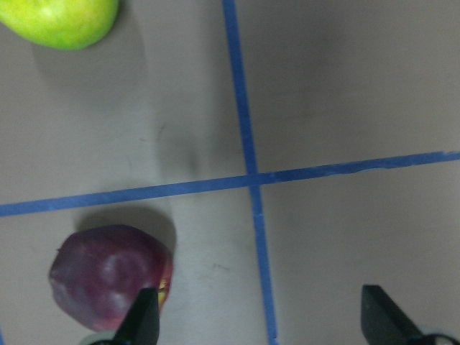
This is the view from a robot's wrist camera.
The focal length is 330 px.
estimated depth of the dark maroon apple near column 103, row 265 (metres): 0.22
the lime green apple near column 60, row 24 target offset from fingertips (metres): 0.12 to the left; 0.14 up; 0.06 forward
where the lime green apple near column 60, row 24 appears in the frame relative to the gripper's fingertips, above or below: above
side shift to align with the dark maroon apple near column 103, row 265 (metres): 0.10 to the left
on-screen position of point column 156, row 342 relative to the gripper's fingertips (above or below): below
